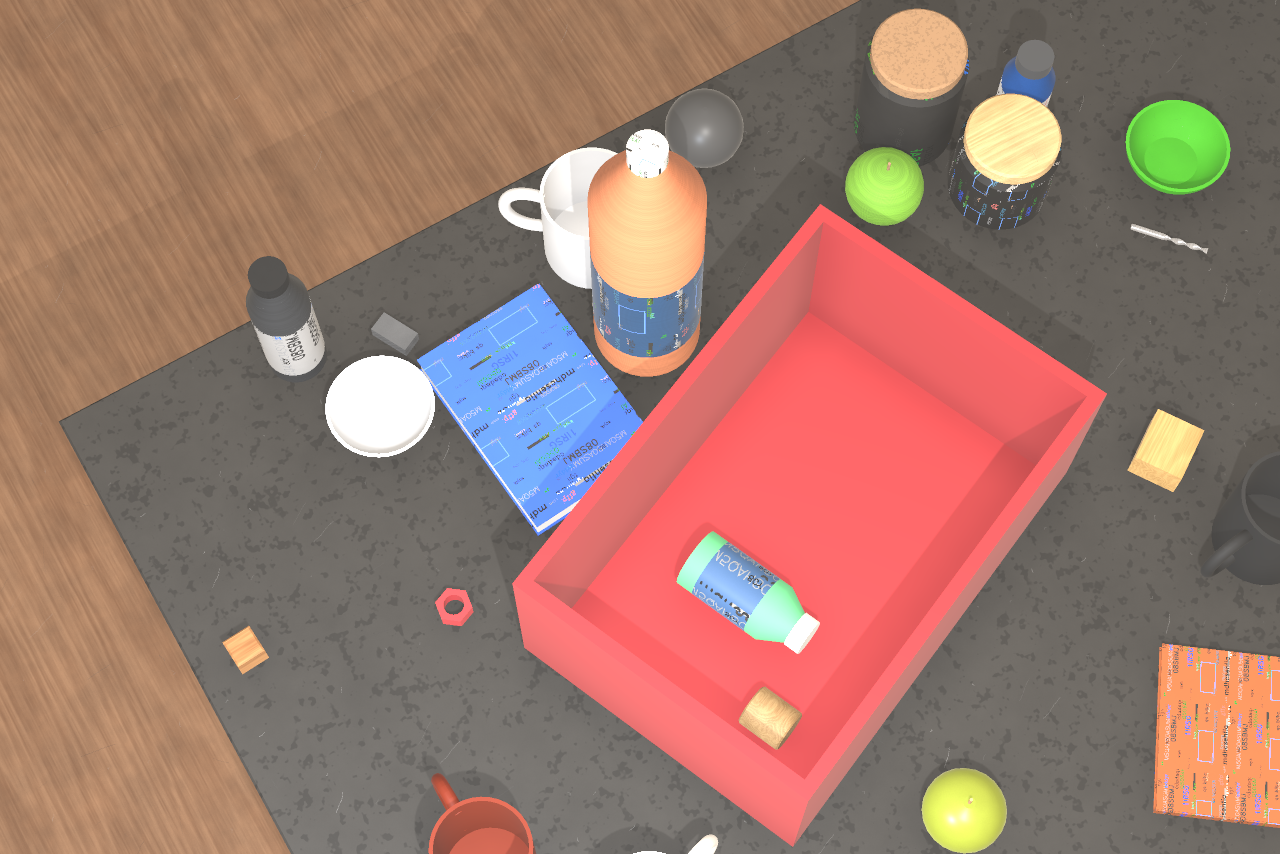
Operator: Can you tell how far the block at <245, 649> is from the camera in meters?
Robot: 1.72
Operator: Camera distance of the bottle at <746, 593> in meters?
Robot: 1.71
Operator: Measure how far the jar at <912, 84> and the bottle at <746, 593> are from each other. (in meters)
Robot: 0.43
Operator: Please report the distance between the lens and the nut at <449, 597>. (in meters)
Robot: 1.75
